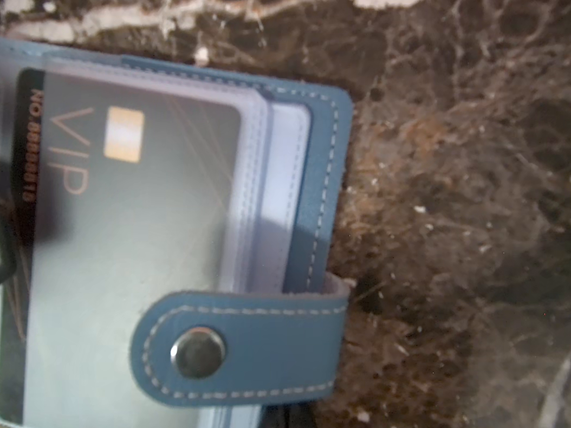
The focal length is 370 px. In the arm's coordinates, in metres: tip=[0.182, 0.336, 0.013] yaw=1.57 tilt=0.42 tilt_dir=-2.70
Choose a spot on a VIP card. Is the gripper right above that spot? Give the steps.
VIP card: at (133, 243)
Going straight down, the gripper lands at: (282, 413)
Gap right in the picture ≈ -0.034 m
Gap up in the picture ≈ 0.044 m
Picture right, in the arm's axes = (cos(yaw), sin(yaw)) = (cos(1.57), sin(1.57)) = (0.001, 1.000)
Picture up, in the arm's axes = (-sin(yaw), cos(yaw)) = (-1.000, 0.001)
Move = gap right × picture right + gap up × picture up = -0.034 × (0.001, 1.000) + 0.044 × (-1.000, 0.001) = (-0.044, -0.034) m
Goal = tip + move = (0.182, 0.336) + (-0.044, -0.034) = (0.138, 0.302) m
Distance to move = √((-0.044)² + (-0.034)²) = 0.056 m
Lined up (within 0.02 m)? 0.056 ≥ 0.02, so no
